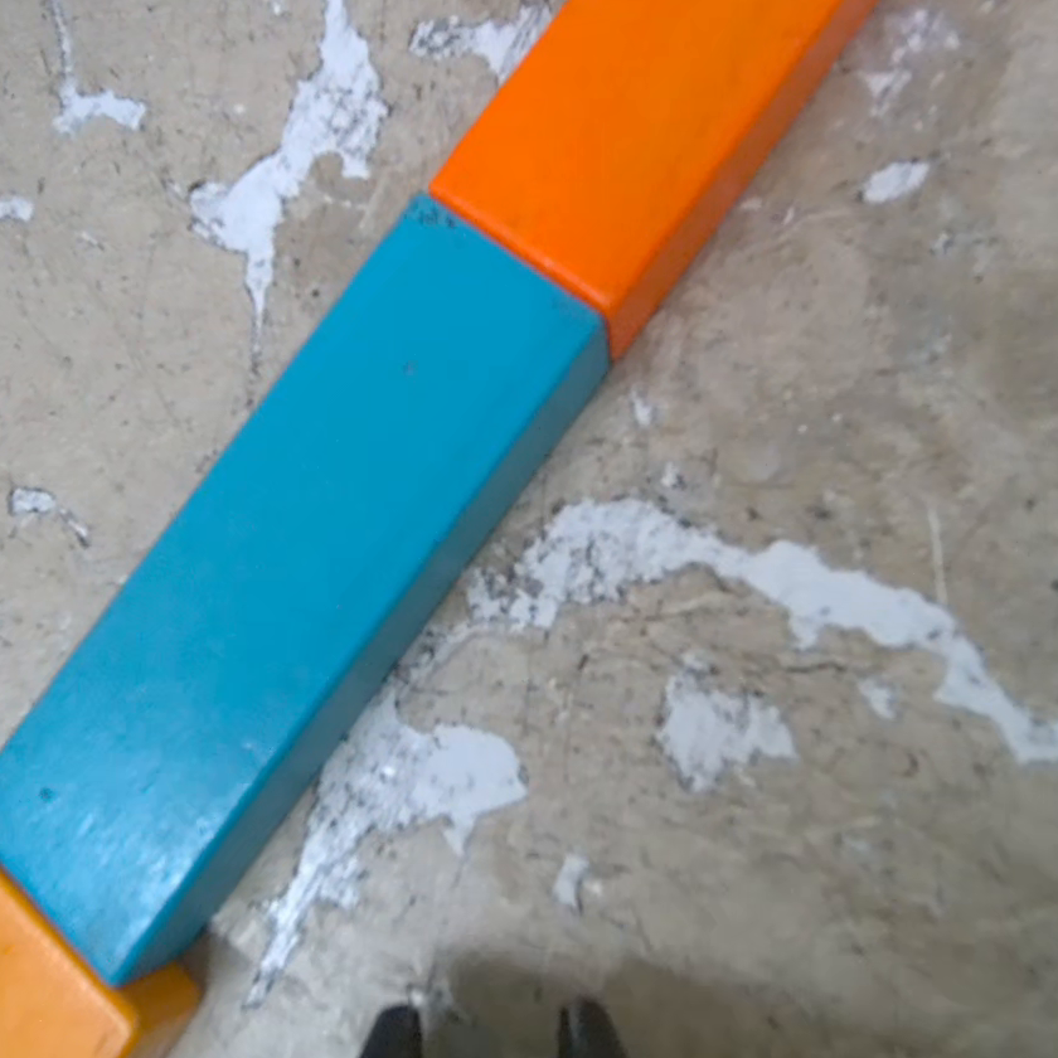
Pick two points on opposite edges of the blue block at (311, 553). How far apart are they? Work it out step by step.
Physical size ~ 8.9 cm
Endpoints: (47, 914), (524, 264)
Size in the image = sqrt((524 - 47)**2 + (914 - 264)**2) = 806 px
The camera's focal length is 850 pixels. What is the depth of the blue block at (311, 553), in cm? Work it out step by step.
Distance = focal length * physical size / size in the image = 850 * 8.9 / 806 = 9.4 cm
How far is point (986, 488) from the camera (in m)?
0.10
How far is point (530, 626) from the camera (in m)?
0.11
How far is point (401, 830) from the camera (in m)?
0.11
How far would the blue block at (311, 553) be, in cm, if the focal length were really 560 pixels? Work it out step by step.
Distance = focal length * physical size / size in the image = 560 * 8.9 / 806 = 6.2 cm
